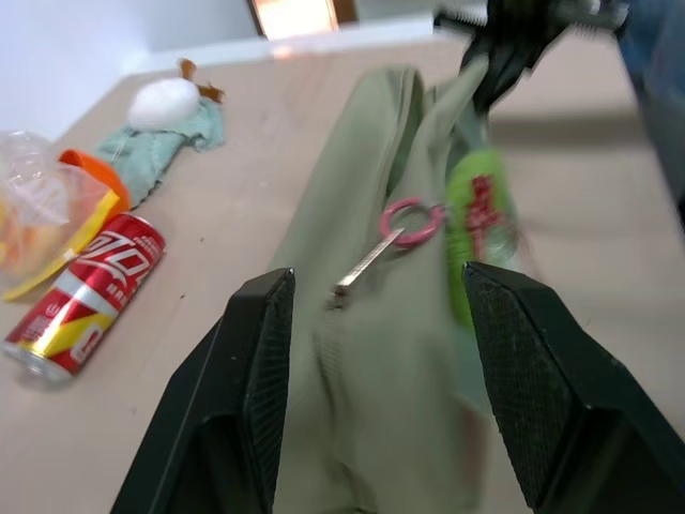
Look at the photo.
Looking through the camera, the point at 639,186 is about 0.334 meters away.
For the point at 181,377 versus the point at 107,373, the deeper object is the point at 107,373.
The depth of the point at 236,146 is 0.495 meters.
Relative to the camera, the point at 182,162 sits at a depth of 0.493 meters.
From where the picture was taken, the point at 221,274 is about 0.366 meters away.
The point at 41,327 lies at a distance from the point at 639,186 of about 0.469 meters.
